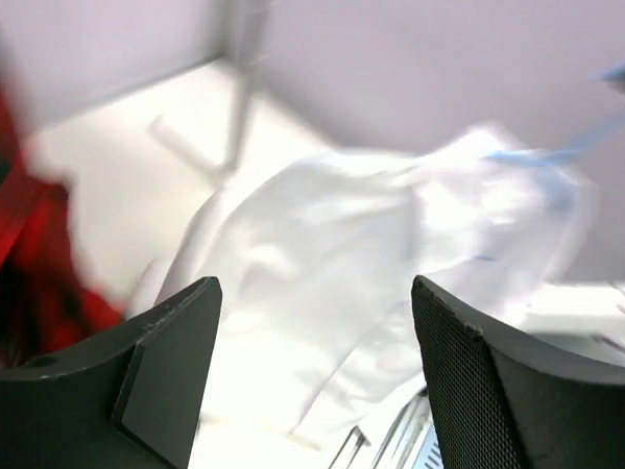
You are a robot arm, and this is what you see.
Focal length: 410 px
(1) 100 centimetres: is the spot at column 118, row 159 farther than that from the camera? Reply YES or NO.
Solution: NO.
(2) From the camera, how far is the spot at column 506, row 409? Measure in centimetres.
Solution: 7.4 centimetres.
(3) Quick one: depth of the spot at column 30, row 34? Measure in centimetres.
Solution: 63.1 centimetres.
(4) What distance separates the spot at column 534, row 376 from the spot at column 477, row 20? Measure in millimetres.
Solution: 719 millimetres.
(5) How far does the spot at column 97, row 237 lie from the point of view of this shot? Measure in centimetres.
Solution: 62.9 centimetres.
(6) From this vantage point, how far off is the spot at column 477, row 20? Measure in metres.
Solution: 0.642 metres.
